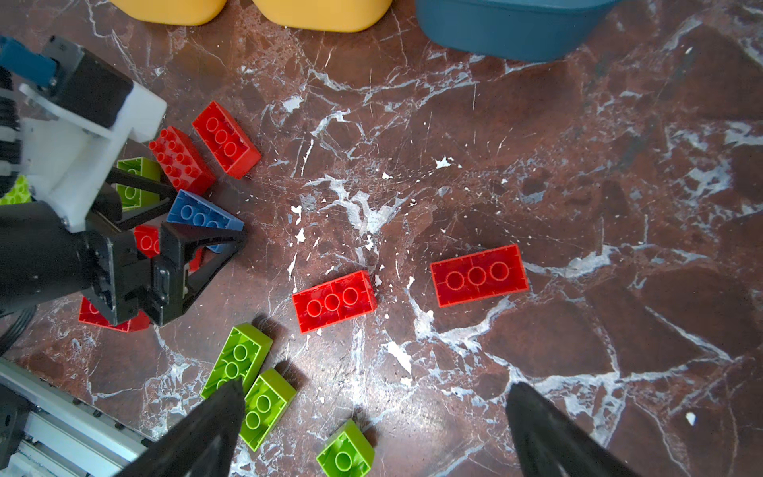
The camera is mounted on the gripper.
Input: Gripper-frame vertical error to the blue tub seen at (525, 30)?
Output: up by 13 cm
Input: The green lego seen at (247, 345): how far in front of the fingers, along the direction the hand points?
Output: roughly 11 cm
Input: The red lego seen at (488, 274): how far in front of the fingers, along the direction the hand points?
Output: roughly 10 cm
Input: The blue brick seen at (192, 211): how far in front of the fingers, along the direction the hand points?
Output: roughly 18 cm
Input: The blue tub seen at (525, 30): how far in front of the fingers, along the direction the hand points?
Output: roughly 17 cm
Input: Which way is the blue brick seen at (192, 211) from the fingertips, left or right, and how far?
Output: left by 16 cm
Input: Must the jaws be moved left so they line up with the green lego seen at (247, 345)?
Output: yes
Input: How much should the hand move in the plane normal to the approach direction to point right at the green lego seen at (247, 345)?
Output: left by 10 cm, down by 9 cm
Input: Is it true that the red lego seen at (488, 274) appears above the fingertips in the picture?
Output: yes
